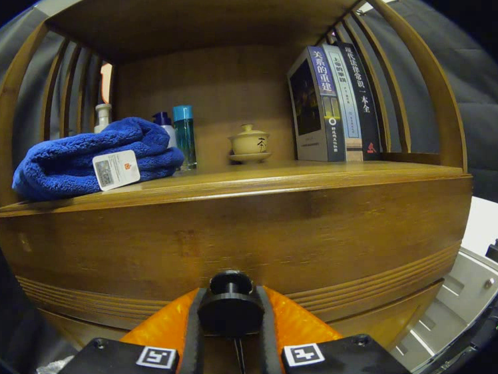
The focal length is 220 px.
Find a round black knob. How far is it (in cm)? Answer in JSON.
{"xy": [230, 304], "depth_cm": 10.5}
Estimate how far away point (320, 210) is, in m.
0.139
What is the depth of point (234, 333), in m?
0.103
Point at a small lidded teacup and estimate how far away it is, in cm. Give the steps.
Pixel: (249, 143)
Opposite edges: (230, 144), (267, 144)
Apparent span = 267 - 230 = 37 px
Actual span ~ 7.4 cm
Distance from the camera = focal length * actual span / apparent span = 220 * 7.4 / 37 = 44.0 cm
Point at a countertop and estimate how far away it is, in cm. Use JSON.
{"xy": [265, 177], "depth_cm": 15.0}
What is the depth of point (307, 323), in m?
0.090
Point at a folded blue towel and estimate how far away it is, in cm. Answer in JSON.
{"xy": [87, 155], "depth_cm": 16.0}
